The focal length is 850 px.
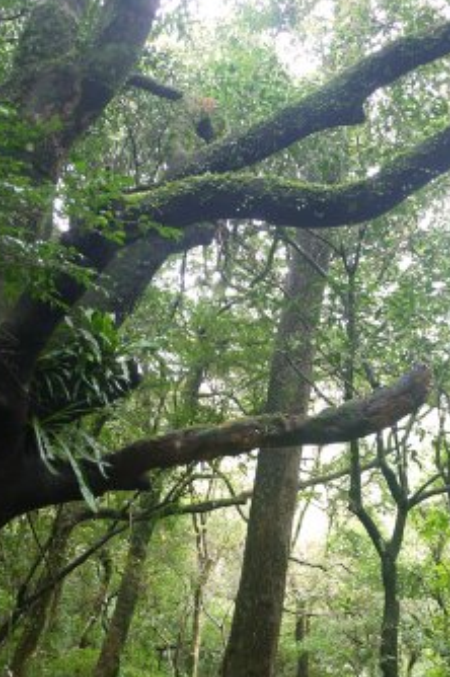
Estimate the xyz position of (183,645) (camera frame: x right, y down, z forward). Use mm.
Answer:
(-1191, 8781, 23486)

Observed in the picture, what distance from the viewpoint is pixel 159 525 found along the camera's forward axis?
15.1 m

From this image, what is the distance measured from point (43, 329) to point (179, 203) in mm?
1481

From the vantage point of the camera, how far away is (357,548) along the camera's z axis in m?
18.2

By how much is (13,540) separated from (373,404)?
19.9 ft

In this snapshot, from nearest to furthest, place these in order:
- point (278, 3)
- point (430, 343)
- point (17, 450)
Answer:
1. point (17, 450)
2. point (430, 343)
3. point (278, 3)

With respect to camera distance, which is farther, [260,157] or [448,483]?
[448,483]

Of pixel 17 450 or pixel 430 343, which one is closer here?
pixel 17 450

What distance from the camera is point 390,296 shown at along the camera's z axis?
9.23m

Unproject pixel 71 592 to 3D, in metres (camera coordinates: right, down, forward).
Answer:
(-3.03, 5.01, 16.29)

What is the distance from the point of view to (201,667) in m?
24.7

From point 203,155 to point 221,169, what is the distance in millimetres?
168

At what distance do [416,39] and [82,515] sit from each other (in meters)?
6.12

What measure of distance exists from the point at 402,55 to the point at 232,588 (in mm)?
19887

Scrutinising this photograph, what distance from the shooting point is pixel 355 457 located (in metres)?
9.64

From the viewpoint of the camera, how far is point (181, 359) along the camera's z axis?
1018 centimetres

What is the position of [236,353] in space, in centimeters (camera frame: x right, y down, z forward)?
(14, 20, 1078)

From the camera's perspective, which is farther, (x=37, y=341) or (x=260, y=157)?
(x=260, y=157)

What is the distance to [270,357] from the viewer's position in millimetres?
10593

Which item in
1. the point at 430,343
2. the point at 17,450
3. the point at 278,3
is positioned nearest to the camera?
the point at 17,450

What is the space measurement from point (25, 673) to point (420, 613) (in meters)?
10.9

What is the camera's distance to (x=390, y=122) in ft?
31.8

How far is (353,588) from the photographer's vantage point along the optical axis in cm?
1973
